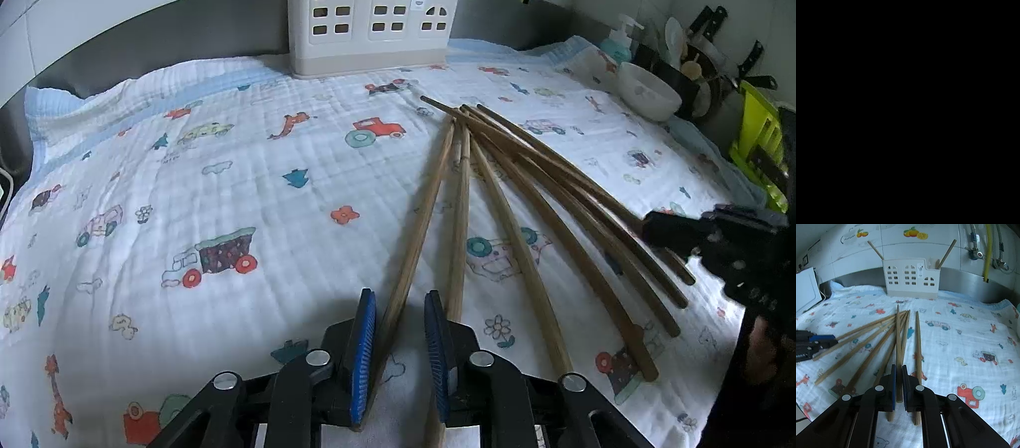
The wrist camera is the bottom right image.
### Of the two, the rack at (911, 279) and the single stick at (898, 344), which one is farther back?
rack

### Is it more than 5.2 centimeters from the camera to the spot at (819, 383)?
Yes

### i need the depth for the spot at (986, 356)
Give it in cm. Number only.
15.5

